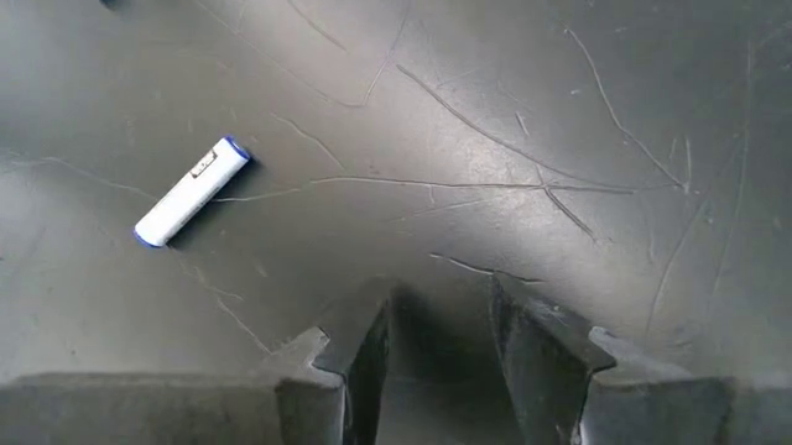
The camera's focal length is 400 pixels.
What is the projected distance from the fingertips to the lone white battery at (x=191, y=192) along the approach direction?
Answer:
0.026 metres more.
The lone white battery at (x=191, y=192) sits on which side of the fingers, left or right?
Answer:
Looks like left.
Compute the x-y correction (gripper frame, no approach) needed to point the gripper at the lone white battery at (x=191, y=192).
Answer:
Go 0.076 metres left and 0.021 metres up.
